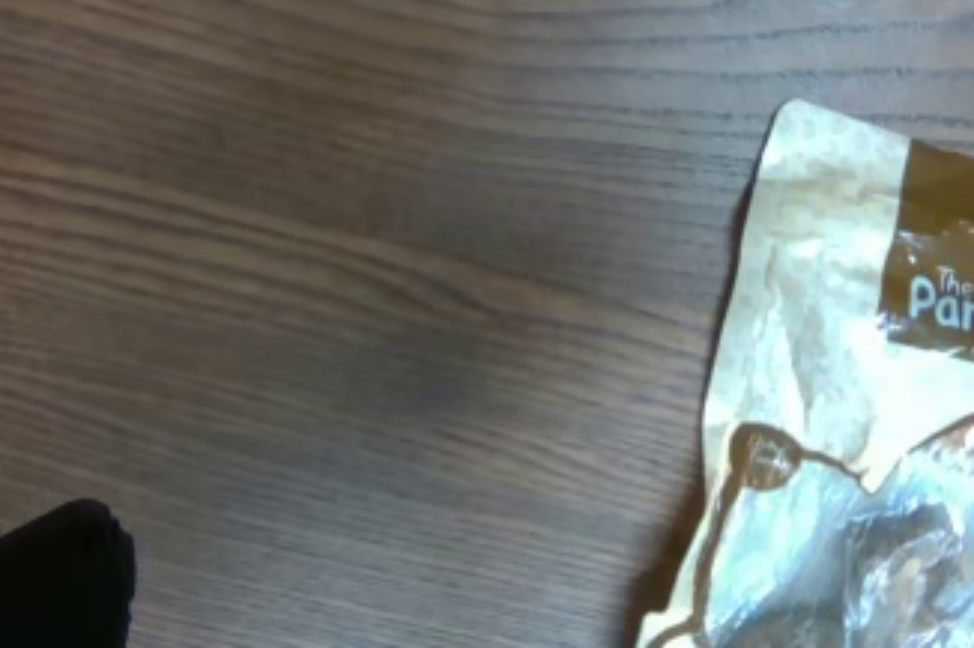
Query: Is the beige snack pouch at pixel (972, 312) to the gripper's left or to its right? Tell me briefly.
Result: Hmm, right.
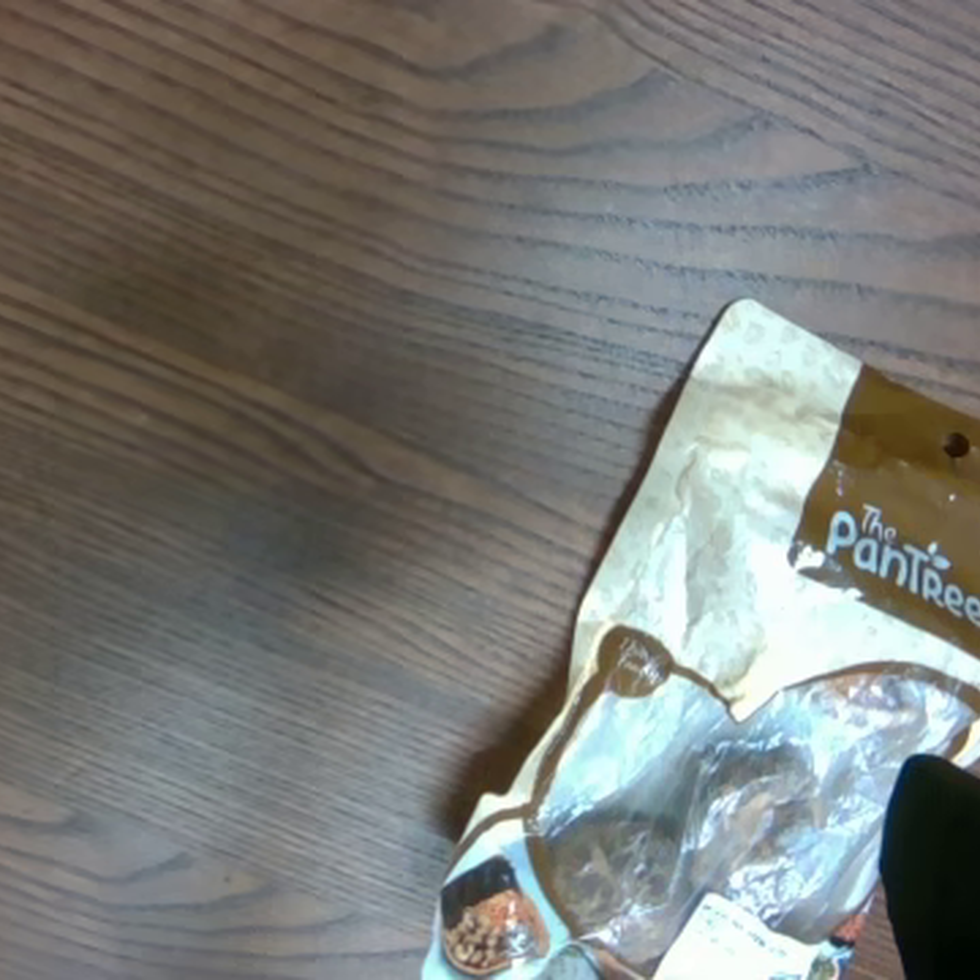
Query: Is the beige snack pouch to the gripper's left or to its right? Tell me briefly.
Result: Hmm, right.
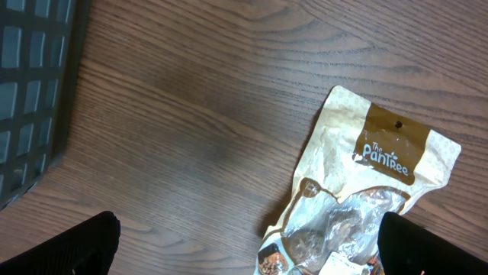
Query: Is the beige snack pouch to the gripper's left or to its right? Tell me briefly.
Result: Hmm, right.
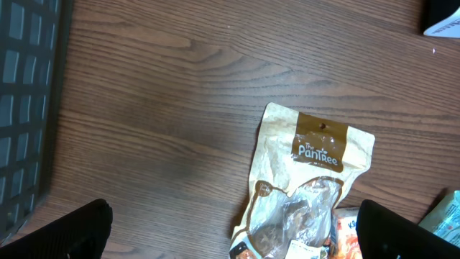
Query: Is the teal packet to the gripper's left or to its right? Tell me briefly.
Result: Hmm, right.
